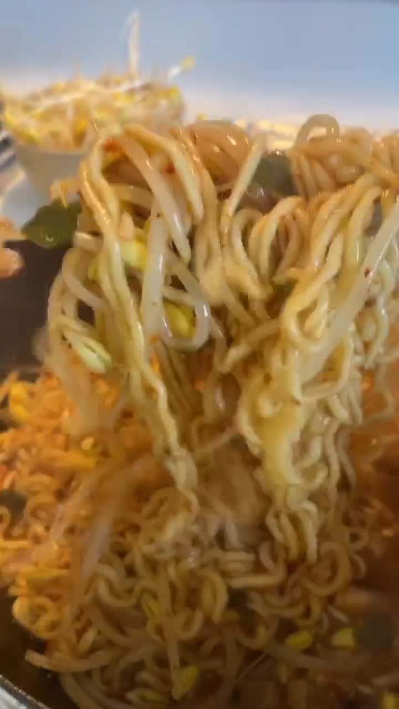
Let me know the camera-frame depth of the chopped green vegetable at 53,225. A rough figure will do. Somewhere near 50 cm.
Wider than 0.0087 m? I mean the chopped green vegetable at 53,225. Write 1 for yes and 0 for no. 1
